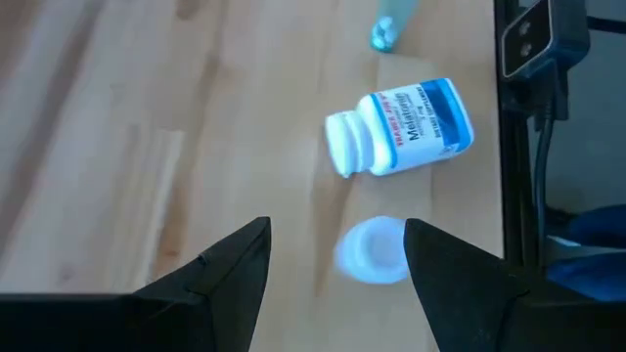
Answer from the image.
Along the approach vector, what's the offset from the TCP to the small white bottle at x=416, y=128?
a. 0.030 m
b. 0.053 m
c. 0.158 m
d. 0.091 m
d. 0.091 m
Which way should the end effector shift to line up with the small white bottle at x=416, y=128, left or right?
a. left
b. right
b. right
